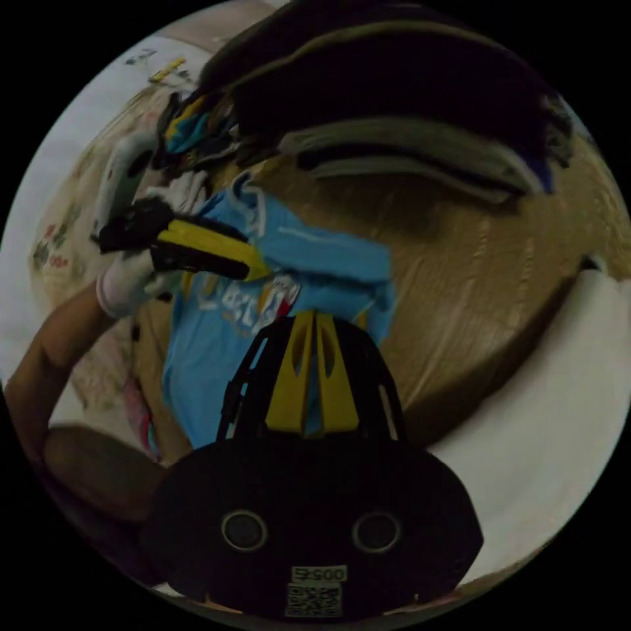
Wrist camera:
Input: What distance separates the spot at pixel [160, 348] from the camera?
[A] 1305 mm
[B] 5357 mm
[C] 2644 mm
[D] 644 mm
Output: [D]
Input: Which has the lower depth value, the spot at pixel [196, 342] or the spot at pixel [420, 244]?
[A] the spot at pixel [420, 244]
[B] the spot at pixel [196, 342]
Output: [A]
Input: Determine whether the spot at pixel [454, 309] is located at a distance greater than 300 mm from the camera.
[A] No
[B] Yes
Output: [A]
